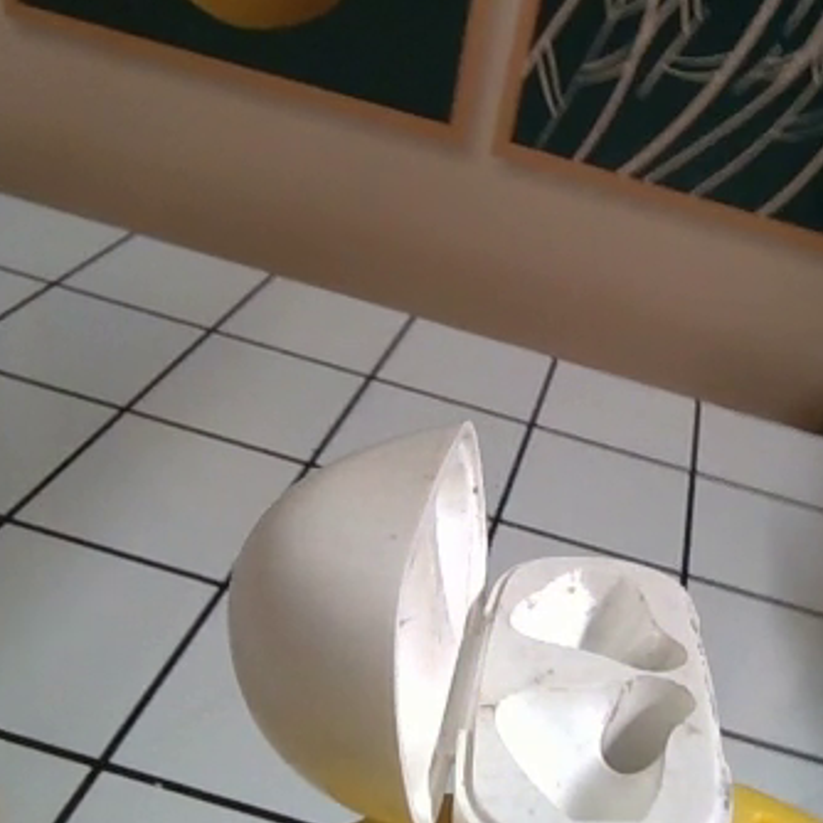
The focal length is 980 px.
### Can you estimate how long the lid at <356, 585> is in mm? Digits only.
28

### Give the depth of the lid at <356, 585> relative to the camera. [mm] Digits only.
68

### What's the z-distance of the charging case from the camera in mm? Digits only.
75

